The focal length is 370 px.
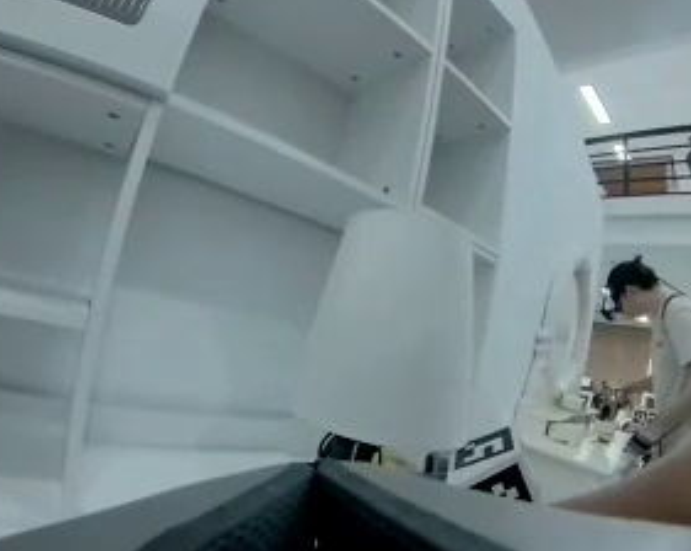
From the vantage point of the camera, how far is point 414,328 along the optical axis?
9.85 inches

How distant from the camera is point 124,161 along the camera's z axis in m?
0.522

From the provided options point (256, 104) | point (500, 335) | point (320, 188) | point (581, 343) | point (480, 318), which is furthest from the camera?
point (581, 343)

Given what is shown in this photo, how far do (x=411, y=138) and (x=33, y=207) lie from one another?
0.616 metres

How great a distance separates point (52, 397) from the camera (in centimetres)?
46.9

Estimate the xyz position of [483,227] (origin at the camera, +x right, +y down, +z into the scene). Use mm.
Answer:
(304, -107, 800)

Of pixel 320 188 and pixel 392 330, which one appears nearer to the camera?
pixel 392 330

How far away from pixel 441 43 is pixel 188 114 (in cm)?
50.9

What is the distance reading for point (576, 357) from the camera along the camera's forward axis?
1.840 meters

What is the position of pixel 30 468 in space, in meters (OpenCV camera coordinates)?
(-0.414, 0.254, 0.357)

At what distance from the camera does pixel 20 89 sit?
0.309 meters

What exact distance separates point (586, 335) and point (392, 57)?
190.4 centimetres

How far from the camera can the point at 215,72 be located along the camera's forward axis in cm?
60.7

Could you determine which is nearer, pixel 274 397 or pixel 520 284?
pixel 274 397

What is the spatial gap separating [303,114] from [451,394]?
0.655 meters

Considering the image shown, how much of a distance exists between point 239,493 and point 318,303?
69.3cm

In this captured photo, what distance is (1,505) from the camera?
10.94 inches

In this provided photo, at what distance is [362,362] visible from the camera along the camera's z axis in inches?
9.62

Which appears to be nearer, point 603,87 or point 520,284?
point 520,284

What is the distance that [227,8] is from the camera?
1.863 feet

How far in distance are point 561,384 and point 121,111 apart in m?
1.966

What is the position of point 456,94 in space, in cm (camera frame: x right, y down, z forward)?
(22.9, -37.2, 71.7)

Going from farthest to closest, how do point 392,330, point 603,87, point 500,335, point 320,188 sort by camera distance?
1. point 603,87
2. point 500,335
3. point 320,188
4. point 392,330
